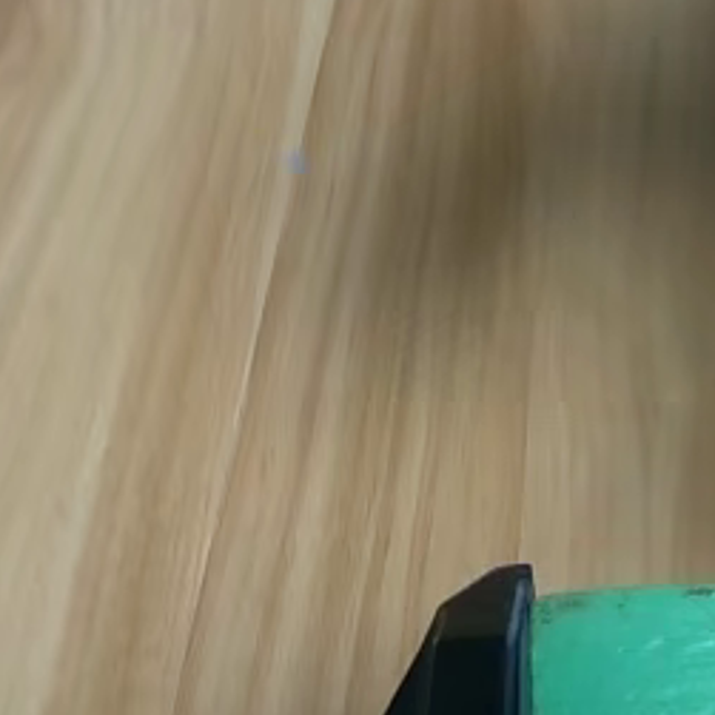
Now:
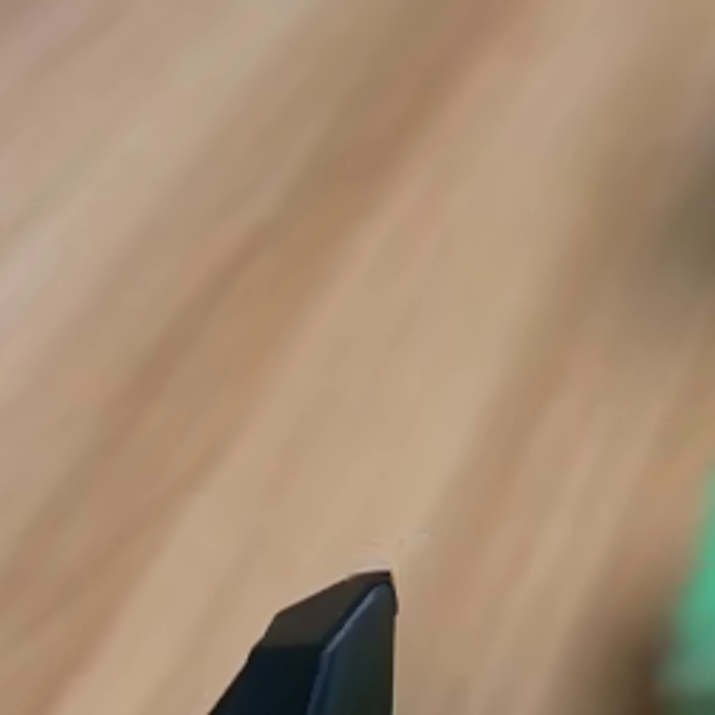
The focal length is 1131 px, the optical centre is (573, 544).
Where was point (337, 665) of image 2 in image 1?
on the gripper
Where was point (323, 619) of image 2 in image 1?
on the gripper
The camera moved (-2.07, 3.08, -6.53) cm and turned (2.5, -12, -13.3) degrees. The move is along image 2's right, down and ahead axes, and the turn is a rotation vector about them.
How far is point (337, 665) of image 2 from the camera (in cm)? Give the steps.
Match in image 1: it moves with the camera, so can't triangulate
Depth by eye ≈ 10.2 cm
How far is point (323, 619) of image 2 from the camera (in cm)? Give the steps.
Match in image 1: it moves with the camera, so can't triangulate
Depth by eye ≈ 10.9 cm
